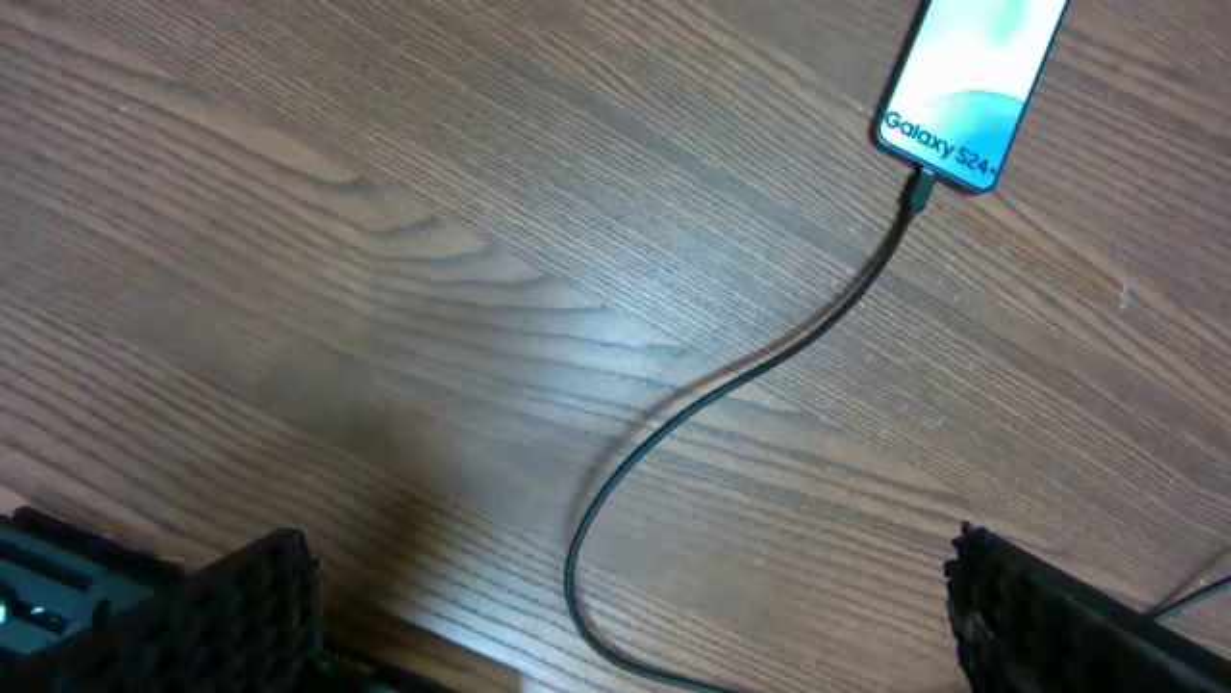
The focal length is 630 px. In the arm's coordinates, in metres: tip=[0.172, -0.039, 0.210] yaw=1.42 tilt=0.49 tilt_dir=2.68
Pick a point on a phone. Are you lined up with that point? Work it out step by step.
Phone: pixel (981, 47)
Where the gripper would land: (541, 418)
Error right in the picture: about 0.234 m
Error up in the picture: about 0.202 m
Picture right, in the arm's axes = (cos(yaw), sin(yaw)) = (cos(1.42), sin(1.42)) = (0.150, 0.989)
Picture up, in the arm's axes = (-sin(yaw), cos(yaw)) = (-0.989, 0.150)
Move = error right * picture right + error up * picture up = 0.234 * (0.150, 0.989) + 0.202 * (-0.989, 0.150) = (-0.165, 0.262) m
Goal = tip + move = (0.172, -0.039) + (-0.165, 0.262) = (0.007, 0.223) m
Distance to move = sqrt((-0.165)^2 + 0.262^2) = 0.310 m
Lined up (within 0.02 m)? 0.310 >= 0.02, so no
